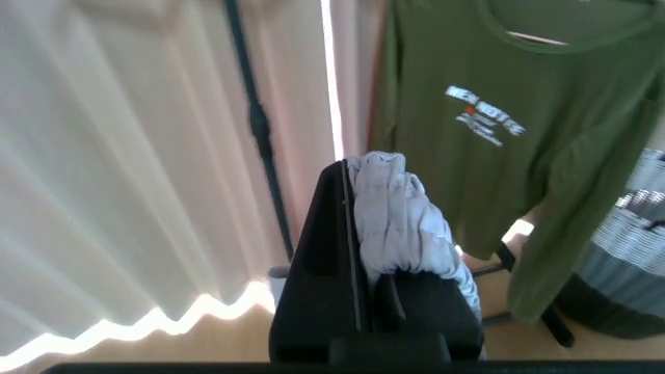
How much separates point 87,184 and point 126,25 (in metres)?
0.398

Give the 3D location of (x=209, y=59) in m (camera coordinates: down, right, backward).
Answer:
(-0.242, -0.222, -0.624)

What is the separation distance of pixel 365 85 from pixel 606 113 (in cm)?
41.5

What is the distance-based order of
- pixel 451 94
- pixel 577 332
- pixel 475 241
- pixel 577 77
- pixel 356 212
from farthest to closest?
pixel 577 332 → pixel 475 241 → pixel 451 94 → pixel 577 77 → pixel 356 212

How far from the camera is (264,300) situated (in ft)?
4.124

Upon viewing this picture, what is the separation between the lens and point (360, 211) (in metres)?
0.096

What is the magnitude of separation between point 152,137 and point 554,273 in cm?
84.3

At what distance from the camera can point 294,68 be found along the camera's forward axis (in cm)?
68.0

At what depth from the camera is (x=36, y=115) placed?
2.068 feet

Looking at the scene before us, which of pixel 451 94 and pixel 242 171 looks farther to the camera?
pixel 242 171

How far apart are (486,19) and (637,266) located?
2.397 ft

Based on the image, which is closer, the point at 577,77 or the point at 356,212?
the point at 356,212

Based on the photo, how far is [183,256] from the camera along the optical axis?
1041 mm

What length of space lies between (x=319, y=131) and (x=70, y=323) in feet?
3.472

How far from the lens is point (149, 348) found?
3.843 feet

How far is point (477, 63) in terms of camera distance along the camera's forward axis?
546 millimetres

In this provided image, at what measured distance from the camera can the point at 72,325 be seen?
1111 mm

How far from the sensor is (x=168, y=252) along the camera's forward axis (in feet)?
3.337

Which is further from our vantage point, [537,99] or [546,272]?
[546,272]

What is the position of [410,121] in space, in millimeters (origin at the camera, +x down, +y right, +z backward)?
(-144, 171, -707)

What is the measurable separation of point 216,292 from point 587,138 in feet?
3.697

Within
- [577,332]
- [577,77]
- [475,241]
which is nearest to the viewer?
[577,77]

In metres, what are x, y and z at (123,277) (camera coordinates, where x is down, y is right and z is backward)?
(0.263, -0.615, -1.002)
